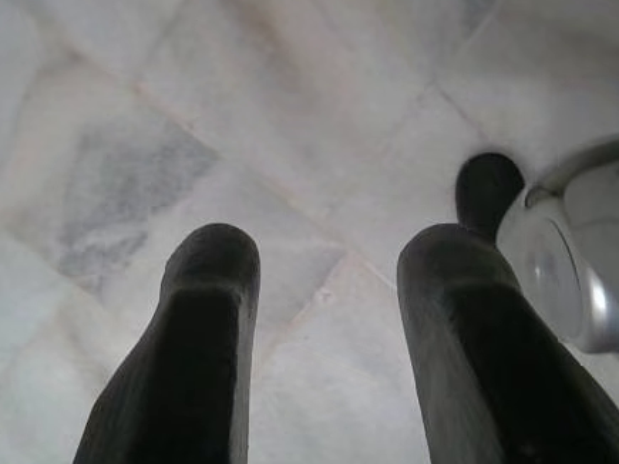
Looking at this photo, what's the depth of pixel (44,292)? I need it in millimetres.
Pixel (44,292) sits about 698 mm away.
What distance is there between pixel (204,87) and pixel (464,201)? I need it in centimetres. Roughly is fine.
Around 29 cm.
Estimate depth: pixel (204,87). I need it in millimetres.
Approximately 617 mm.
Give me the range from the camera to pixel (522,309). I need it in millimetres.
Around 79 mm.
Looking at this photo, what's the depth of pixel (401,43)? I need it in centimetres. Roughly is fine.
Looks like 57 cm.
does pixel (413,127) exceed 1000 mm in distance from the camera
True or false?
False.
